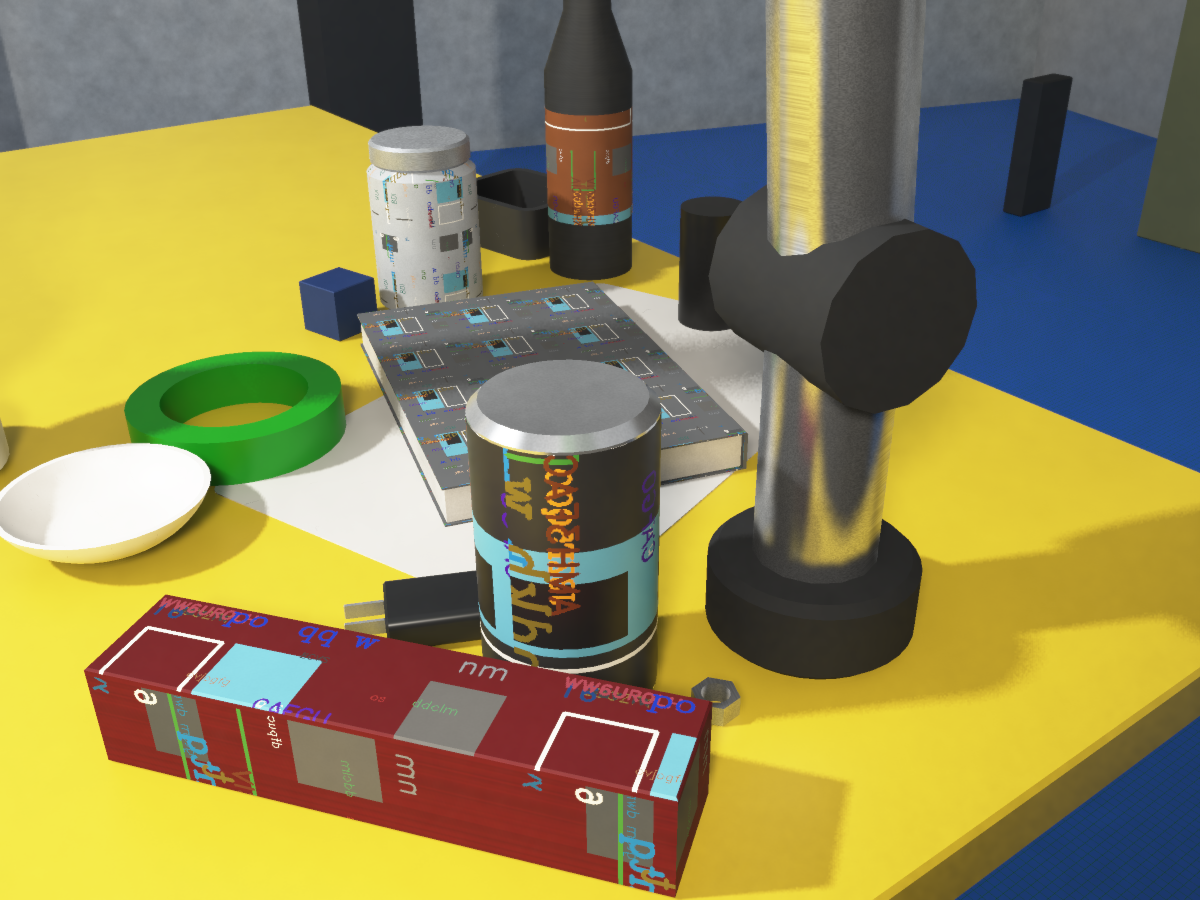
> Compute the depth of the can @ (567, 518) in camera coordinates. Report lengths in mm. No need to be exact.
383 mm.
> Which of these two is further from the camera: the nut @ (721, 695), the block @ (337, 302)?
The block.
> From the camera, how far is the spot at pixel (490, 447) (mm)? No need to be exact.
381 mm.
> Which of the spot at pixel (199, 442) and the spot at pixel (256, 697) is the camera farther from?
The spot at pixel (199, 442).
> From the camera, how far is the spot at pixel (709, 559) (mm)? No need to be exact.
473 mm.
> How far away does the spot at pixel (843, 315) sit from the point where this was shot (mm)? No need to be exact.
380 mm.
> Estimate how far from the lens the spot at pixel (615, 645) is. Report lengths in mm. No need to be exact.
414 mm.
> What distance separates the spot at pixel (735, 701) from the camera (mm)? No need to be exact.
433 mm.
